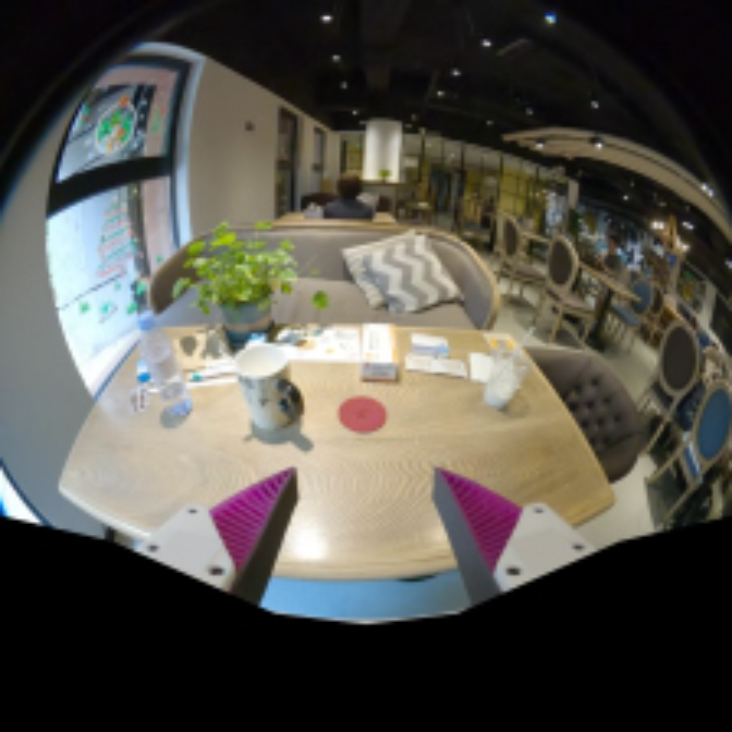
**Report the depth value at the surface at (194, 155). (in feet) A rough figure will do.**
4

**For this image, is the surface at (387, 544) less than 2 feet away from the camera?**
yes

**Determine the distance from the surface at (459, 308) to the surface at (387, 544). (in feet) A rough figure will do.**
4

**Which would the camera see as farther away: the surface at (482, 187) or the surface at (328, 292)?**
surface at (482, 187)

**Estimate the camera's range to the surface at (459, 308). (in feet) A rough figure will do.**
5

